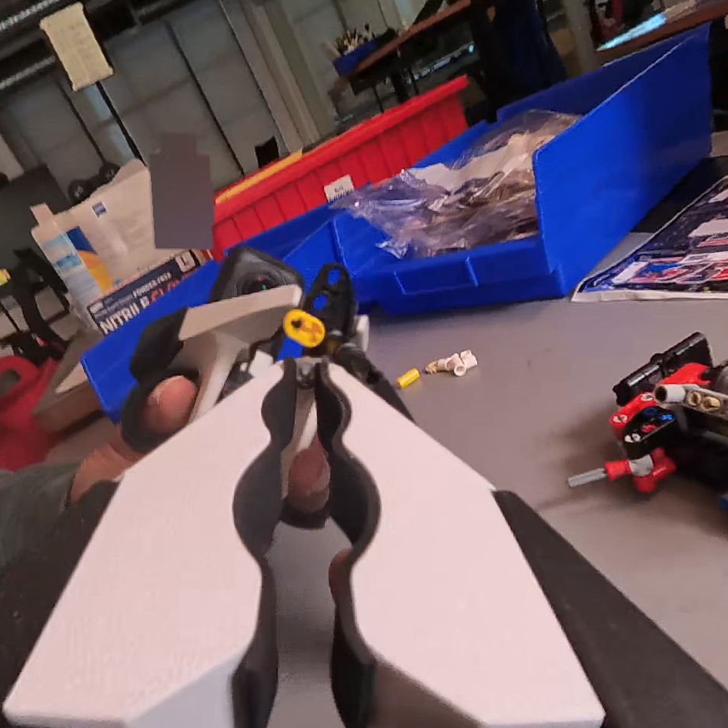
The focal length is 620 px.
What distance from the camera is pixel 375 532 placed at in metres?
0.086

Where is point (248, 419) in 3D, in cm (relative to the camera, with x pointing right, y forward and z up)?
(-2.1, 10.8, -1.1)

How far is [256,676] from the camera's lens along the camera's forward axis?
0.220ft

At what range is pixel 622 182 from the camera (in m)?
0.495

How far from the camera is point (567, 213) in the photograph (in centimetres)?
44.7

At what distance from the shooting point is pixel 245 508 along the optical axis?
9.1cm

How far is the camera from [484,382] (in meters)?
0.396

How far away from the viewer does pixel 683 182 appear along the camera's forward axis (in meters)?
0.570

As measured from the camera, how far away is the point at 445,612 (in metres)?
0.073

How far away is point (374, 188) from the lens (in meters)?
0.590
